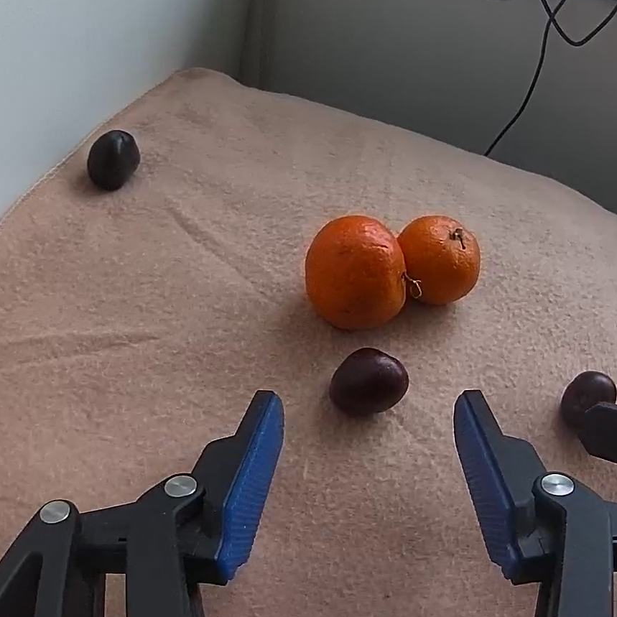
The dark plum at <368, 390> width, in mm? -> 24 mm
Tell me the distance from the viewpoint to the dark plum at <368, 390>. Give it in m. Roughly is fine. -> 0.13 m
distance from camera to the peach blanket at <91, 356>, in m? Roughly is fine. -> 0.12 m
